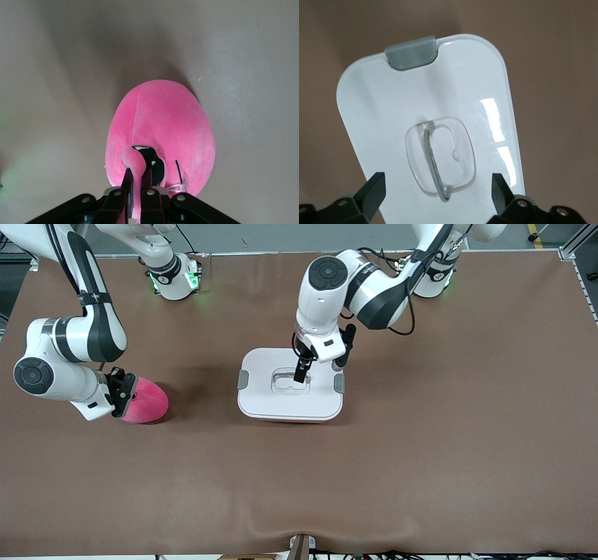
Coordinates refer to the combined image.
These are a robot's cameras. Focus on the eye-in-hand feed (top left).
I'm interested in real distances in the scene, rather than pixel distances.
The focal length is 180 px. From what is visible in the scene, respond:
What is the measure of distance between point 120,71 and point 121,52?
0.101 feet

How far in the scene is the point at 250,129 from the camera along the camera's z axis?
0.297 meters

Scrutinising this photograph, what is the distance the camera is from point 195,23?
27.0cm

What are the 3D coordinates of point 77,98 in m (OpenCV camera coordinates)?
(-0.144, -0.029, 0.354)

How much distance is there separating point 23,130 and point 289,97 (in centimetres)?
52.6

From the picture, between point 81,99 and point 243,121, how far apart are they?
297 millimetres

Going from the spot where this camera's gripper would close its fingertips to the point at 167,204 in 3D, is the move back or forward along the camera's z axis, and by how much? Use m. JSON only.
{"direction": "back", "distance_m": 0.052}

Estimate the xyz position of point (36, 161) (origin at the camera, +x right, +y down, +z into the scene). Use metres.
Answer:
(-0.277, 0.119, 0.433)

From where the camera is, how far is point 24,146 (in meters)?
0.427

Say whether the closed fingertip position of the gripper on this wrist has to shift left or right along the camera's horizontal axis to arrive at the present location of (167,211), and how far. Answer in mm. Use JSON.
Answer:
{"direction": "right", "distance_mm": 21}

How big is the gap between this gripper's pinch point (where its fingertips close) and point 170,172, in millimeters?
30

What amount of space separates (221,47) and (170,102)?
143mm

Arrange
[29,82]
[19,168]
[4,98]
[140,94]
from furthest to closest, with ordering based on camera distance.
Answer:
[19,168] → [4,98] → [29,82] → [140,94]

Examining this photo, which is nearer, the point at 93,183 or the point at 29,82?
the point at 29,82

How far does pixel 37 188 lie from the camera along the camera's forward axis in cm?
46.1

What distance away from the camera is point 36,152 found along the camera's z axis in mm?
424

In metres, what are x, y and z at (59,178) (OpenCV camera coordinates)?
(-0.218, 0.157, 0.431)

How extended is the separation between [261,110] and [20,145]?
51.4cm

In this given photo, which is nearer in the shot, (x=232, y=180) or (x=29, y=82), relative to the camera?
(x=232, y=180)

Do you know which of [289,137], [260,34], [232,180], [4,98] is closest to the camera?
[260,34]

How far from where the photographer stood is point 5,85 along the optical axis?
38.5cm

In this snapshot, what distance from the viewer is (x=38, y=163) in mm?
432

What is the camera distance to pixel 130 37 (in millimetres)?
297

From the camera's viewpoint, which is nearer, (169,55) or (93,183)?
(169,55)

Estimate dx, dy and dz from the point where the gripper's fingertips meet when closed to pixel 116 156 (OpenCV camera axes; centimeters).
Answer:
(-2.2, -1.8, 0.9)

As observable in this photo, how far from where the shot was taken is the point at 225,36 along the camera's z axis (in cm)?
26.6

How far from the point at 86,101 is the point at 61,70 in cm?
7.4
